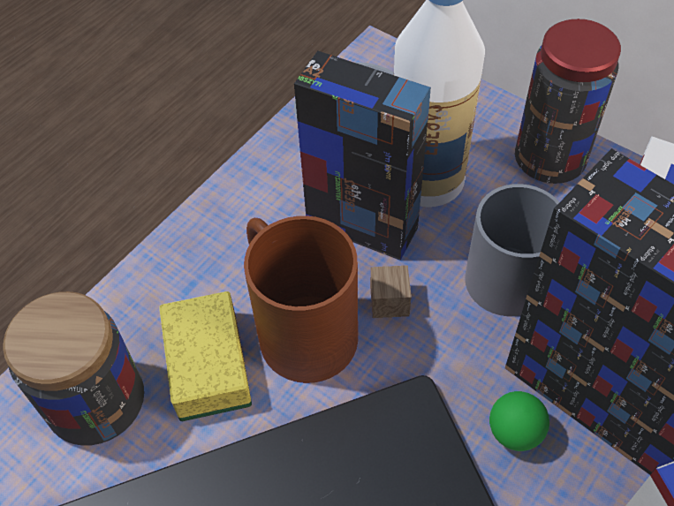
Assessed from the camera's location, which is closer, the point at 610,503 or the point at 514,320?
the point at 610,503

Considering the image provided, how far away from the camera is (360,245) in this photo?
735 millimetres

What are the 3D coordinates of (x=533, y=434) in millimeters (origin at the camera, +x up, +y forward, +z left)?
(-127, 599, -139)

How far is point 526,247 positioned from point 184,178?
134.6cm

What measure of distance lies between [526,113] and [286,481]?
365 millimetres

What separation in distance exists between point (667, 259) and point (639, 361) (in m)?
0.089

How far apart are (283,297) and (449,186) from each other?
0.575ft

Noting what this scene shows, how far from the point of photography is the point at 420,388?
25.41 inches

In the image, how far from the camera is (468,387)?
65.8cm

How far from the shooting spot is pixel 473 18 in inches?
40.11

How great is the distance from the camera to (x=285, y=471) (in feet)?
2.005

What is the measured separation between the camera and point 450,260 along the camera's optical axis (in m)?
0.724

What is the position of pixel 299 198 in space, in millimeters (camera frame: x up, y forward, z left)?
(49, 766, 33)

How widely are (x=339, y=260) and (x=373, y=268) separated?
55 millimetres

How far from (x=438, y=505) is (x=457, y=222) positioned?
25.7 centimetres

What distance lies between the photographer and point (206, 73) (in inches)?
84.37

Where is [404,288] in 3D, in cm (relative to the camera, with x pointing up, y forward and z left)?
(-2.8, 67.4, -5.3)

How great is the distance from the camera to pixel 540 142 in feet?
2.387

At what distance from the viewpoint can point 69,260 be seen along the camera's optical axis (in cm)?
183.0
